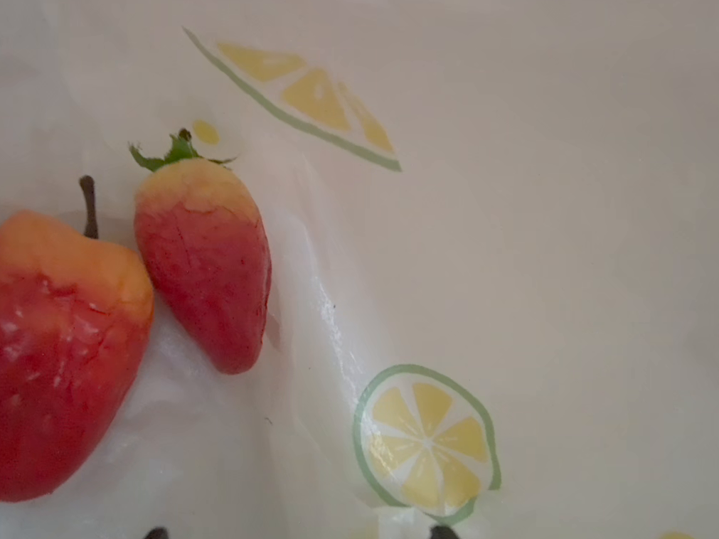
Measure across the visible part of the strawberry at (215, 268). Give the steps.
Actual size ≈ 7.5 cm
Endpoints: (170, 163), (255, 362)
Size in the image = √((255 − 170)² + (362 − 163)²) = 216 px
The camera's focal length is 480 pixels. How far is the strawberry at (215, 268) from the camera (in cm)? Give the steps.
Distance from the camera = focal length × actual size / size in the image = 480 × 7.5 / 216 = 16.7 cm
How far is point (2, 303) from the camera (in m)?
0.125
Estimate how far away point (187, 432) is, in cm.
17.5
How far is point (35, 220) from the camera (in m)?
0.140
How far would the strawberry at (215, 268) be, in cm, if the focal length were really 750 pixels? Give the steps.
Distance from the camera = focal length × actual size / size in the image = 750 × 7.5 / 216 = 26.0 cm
